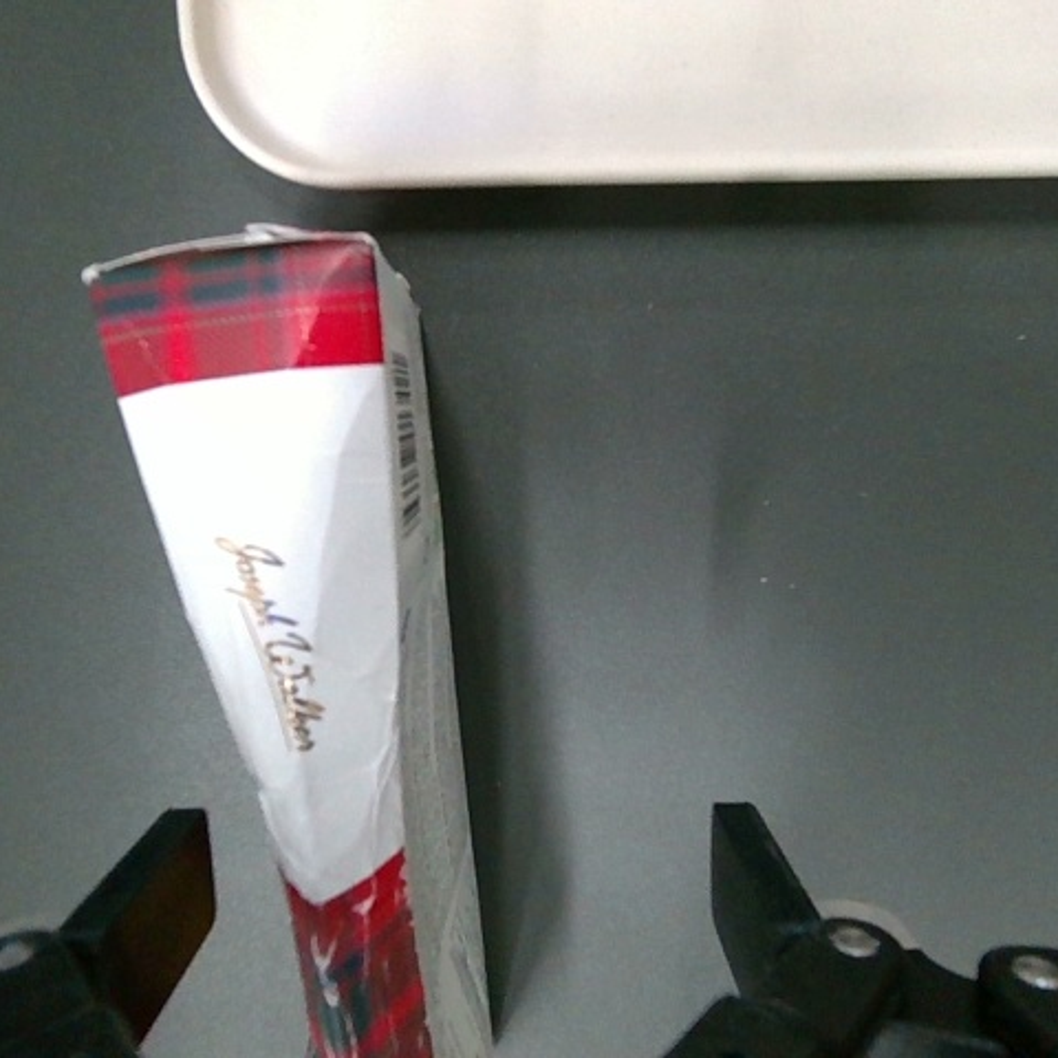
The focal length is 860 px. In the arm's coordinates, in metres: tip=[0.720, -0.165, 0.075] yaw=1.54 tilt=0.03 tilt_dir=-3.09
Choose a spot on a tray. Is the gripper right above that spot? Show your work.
Tray: pixel (342, 93)
Spot straight below the gripper: (454, 814)
Gap right in the image ≈ -0.029 m
Gap up in the image ≈ 0.153 m
Image right, in the arm's axes = (cos(yaw), sin(yaw)) = (cos(1.54), sin(1.54)) = (0.031, 1.000)
Image up, in the arm's axes = (-sin(yaw), cos(yaw)) = (-1.000, 0.031)
Move = gap right * image right + gap up * image up = -0.029 * (0.031, 1.000) + 0.153 * (-1.000, 0.031) = (-0.154, -0.024) m
New position = tip + move = (0.720, -0.165) + (-0.154, -0.024) = (0.566, -0.189) m
Distance to move = sqrt((-0.154)^2 + (-0.024)^2) = 0.156 m
Lined up (within 0.02 m)? 0.156 >= 0.02, so no
